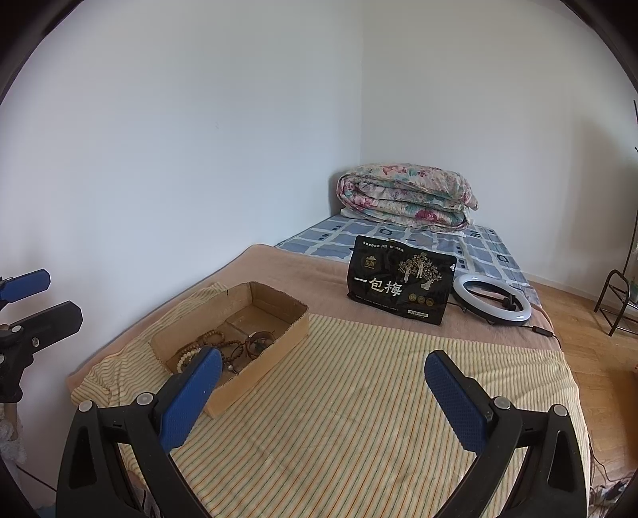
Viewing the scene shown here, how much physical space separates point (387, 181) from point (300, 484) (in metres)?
1.225

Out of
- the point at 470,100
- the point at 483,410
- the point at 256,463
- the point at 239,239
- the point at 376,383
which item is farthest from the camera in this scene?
the point at 470,100

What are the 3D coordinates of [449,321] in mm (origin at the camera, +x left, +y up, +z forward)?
(-294, -102, 500)

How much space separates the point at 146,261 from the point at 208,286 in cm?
18.3

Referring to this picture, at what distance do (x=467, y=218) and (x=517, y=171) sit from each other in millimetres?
705

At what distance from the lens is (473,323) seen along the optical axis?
486mm

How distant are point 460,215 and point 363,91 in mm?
1117

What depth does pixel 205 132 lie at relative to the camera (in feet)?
1.710

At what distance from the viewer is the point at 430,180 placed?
1.042 meters

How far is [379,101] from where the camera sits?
53.01 inches

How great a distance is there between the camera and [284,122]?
2.607 feet

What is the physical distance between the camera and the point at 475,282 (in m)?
0.639

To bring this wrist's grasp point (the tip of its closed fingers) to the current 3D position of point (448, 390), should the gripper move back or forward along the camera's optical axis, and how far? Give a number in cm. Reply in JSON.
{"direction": "back", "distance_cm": 4.8}

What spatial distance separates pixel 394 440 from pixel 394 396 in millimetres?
78

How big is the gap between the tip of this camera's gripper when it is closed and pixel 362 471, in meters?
0.232

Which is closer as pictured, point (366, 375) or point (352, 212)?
point (366, 375)

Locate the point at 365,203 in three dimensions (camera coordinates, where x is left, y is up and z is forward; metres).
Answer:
(-0.236, 0.383, 1.233)

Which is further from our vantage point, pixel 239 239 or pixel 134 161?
pixel 239 239

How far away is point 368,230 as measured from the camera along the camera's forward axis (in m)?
1.115

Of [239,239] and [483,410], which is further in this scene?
[239,239]

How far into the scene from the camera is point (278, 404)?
1.061ft

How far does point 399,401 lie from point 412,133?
1629 millimetres

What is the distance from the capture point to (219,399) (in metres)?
0.283

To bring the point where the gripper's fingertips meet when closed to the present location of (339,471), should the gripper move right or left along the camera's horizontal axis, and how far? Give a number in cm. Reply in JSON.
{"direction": "right", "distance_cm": 2.2}

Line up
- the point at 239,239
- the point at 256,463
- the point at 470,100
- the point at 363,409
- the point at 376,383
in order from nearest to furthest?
the point at 256,463 < the point at 363,409 < the point at 376,383 < the point at 239,239 < the point at 470,100

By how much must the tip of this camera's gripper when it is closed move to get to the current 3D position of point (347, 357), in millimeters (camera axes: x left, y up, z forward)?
(-47, -105, 283)

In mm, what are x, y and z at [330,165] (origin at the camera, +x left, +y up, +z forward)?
(-56, 598, 1229)
